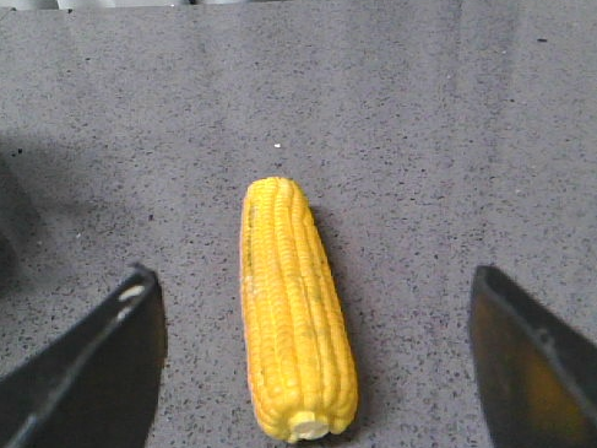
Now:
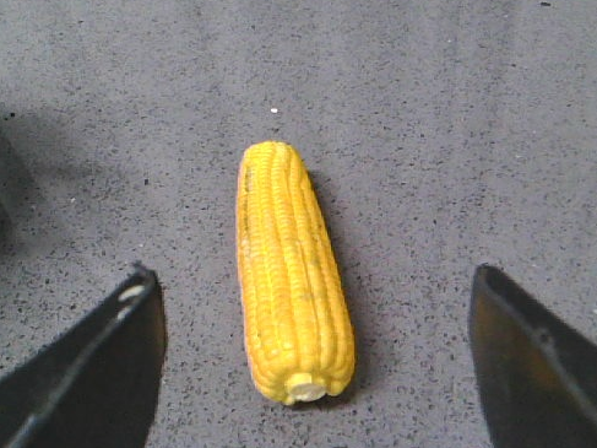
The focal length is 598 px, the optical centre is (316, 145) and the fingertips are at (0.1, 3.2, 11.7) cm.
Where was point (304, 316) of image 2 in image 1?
[307, 353]
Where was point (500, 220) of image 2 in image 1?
[501, 255]
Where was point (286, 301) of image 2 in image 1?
[289, 338]
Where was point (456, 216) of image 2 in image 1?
[457, 251]
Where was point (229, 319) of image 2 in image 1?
[233, 356]
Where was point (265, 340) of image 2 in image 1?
[268, 378]
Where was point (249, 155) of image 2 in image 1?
[253, 190]
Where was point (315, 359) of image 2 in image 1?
[318, 396]
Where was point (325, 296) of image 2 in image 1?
[328, 333]
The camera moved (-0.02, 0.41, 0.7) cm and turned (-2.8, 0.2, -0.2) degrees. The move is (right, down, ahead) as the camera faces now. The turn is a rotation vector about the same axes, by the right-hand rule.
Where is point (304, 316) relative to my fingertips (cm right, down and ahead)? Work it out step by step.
In image 1: (307, 353)
Lens distortion: small
With the camera's turn undone = (307, 353) rotated by (2.8, -0.2, 0.2) degrees = (304, 321)
Disparity in y = 321 − 316 = 5 px, too small to triangulate
Estimated depth ≈ 26.8 cm
Right of the camera = (x − centre x) × depth ÷ focal length = (304 − 316) × 26.8 ÷ 598 = -0.5 cm
Down from the camera = (y − centre y) × depth ÷ focal length = (316 − 145) × 26.8 ÷ 598 = 7.7 cm
Offset = (right, down, depth) − fingertips = (-0.5, 7.7, 26.8) − (0.1, 3.2, 11.7) = (-0.6, 4.5, 15.1) cm
If I closed now, would that point be between the fingertips? no
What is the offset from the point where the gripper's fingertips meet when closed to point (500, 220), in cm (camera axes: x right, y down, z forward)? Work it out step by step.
In image 1: (501, 255)
Lens distortion: small
With the camera's turn undone = (501, 255) rotated by (2.8, -0.2, 0.2) degrees = (497, 226)
Disparity in y = 226 − 220 = 6 px, too small to triangulate
Estimated depth ≈ 36.3 cm
Right of the camera = (x − centre x) × depth ÷ focal length = (500 − 316) × 36.3 ÷ 598 = 11.2 cm
Down from the camera = (y − centre y) × depth ÷ focal length = (220 − 145) × 36.3 ÷ 598 = 4.6 cm
Offset = (right, down, depth) − fingertips = (11.2, 4.6, 36.3) − (0.1, 3.2, 11.7) = (11.1, 1.4, 24.6) cm
If I closed now, would that point be between the fingertips? no
